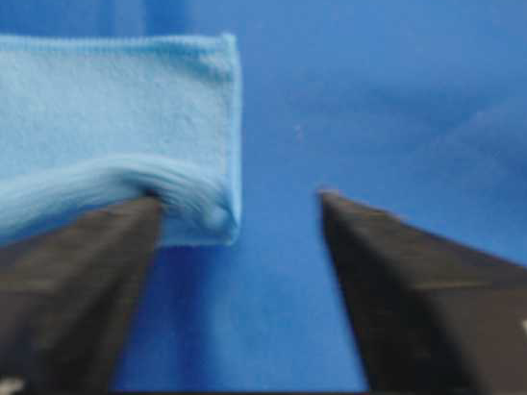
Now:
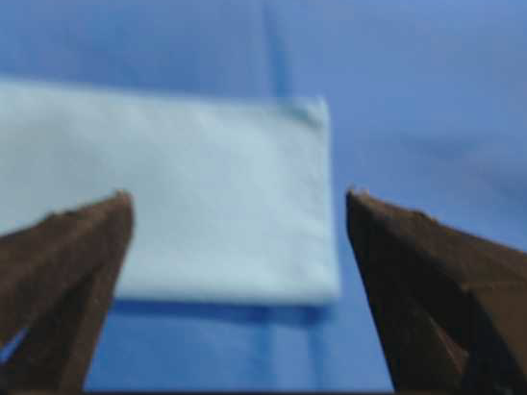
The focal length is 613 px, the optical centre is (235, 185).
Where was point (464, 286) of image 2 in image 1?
on the gripper
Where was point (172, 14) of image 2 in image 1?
out of view
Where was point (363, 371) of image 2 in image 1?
out of view
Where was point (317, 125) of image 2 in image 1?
[227, 75]
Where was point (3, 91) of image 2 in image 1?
out of view
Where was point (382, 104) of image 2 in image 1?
[339, 26]
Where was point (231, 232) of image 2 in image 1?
hidden
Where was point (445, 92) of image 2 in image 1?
[443, 1]
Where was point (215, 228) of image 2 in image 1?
hidden
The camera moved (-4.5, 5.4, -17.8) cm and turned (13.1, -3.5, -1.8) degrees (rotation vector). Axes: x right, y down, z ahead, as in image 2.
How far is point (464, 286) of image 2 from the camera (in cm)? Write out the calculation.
Match in image 1: it moves with the camera, so can't triangulate
Estimated depth: about 9.4 cm
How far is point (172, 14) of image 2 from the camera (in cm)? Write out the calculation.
Match in image 1: out of view, so can't triangulate
Estimated depth: about 48.1 cm
